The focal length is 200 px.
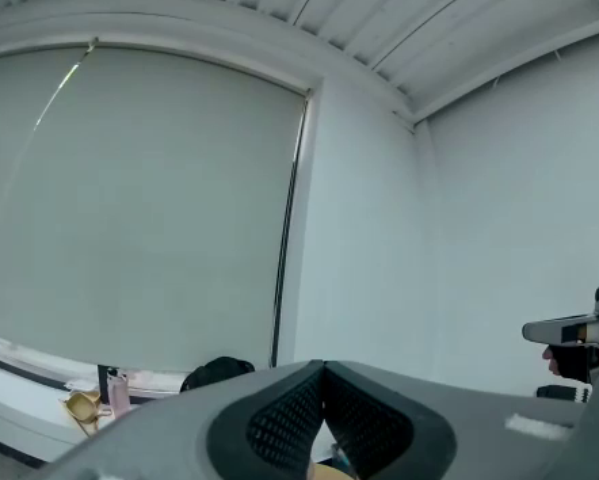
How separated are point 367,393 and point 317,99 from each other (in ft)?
5.36

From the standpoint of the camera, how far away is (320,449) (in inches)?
30.24

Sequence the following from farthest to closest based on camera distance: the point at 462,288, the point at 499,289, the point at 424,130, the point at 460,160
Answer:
the point at 424,130, the point at 460,160, the point at 462,288, the point at 499,289

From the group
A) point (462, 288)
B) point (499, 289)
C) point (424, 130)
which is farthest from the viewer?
point (424, 130)

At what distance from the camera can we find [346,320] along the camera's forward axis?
1004 mm

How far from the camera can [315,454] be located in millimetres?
748

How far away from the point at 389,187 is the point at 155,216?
143.1 centimetres

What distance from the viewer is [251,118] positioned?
1.25 metres

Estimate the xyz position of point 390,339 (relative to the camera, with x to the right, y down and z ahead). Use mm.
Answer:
(567, 617, 1106)

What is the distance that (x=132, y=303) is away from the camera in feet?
2.65

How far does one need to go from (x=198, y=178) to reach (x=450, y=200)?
66.97 inches

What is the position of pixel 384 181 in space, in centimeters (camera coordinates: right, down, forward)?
(57.9, -42.1, 134.4)

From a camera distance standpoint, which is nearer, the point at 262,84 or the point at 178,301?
the point at 178,301

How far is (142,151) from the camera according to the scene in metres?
0.95

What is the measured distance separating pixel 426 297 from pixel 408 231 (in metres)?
0.52

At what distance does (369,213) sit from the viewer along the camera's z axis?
1.22 meters

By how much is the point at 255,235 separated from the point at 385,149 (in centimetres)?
114.4

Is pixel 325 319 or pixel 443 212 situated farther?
pixel 443 212

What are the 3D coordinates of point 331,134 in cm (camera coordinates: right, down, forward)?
(18.8, -66.1, 122.1)

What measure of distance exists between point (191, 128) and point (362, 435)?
1.42m

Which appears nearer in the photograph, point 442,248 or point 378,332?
point 378,332

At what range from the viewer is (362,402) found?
6.8 cm

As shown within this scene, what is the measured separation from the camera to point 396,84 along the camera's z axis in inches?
60.31
